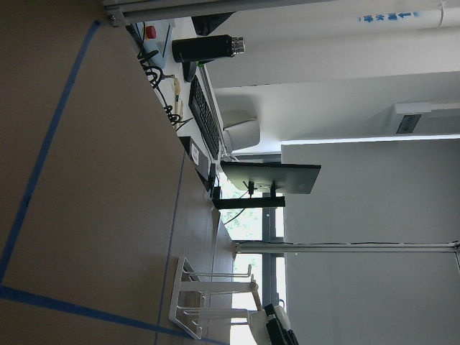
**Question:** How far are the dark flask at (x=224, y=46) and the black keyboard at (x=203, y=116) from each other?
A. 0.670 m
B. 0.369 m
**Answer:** B

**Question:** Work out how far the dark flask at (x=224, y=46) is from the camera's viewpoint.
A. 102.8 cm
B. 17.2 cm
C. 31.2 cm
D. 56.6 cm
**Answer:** A

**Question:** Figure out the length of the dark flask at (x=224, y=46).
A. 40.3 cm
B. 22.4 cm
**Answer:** B

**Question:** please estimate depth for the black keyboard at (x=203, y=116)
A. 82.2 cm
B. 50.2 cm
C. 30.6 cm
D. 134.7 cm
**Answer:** D

